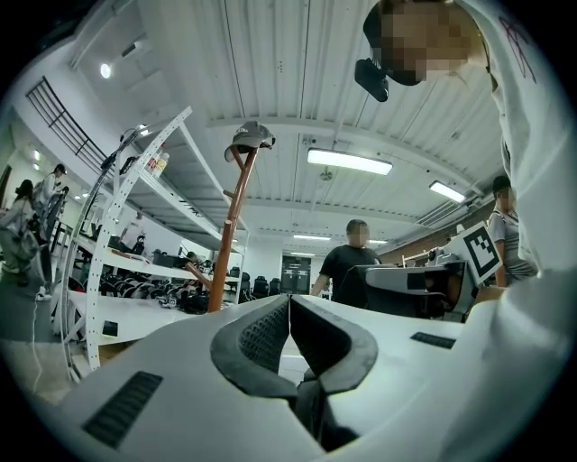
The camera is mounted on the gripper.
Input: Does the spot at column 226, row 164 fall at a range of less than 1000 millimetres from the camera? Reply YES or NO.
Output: NO
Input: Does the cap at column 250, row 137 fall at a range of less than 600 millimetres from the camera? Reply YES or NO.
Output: YES
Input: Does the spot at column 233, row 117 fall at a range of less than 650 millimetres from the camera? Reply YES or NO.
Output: NO
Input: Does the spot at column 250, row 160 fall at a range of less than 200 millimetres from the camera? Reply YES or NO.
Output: NO
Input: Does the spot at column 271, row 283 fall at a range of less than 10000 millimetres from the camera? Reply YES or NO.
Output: YES
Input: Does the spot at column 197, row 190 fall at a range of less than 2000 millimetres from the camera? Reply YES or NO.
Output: YES
